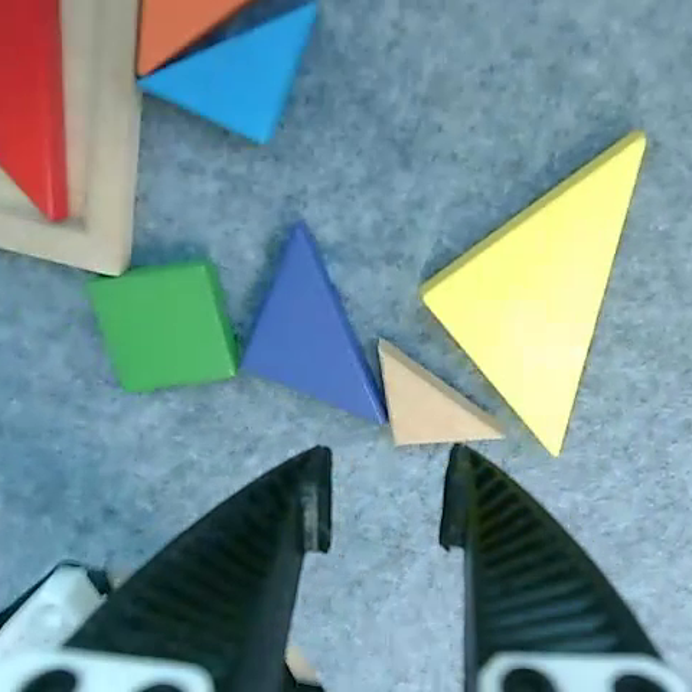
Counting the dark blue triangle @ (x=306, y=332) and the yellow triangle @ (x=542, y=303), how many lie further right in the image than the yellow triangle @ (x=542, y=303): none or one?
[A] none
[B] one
A
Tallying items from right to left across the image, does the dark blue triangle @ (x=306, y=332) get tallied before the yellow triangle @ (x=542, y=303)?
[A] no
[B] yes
A
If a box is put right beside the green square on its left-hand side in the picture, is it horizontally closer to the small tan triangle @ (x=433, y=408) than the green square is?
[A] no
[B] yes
A
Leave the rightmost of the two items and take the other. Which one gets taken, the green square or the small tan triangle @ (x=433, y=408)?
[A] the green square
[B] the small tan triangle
A
